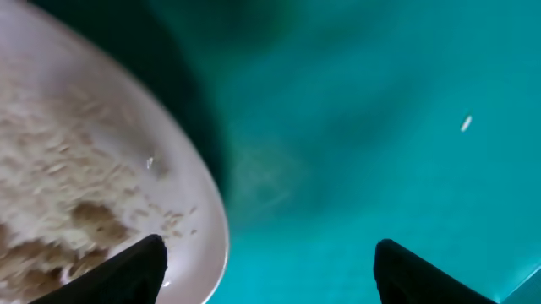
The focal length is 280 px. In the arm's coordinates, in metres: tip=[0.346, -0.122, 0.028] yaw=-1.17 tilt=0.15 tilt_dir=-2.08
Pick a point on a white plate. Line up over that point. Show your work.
White plate: at (62, 67)
Where the gripper would land: (262, 185)
Gap right in the image: about -0.061 m
Gap up in the image: about 0.056 m
Image right, in the arm's axes = (cos(yaw), sin(yaw)) = (cos(-1.17), sin(-1.17)) = (0.390, -0.921)
Image up, in the arm's axes = (-sin(yaw), cos(yaw)) = (0.921, 0.390)
Move = gap right * image right + gap up * image up = -0.061 * (0.390, -0.921) + 0.056 * (0.921, 0.390) = (0.028, 0.078) m
Target = tip + move = (0.346, -0.122) + (0.028, 0.078) = (0.374, -0.044) m
Length of the move = sqrt(0.028^2 + 0.078^2) = 0.083 m
Lined up already (within 0.02 m)? 0.083 >= 0.02, so no
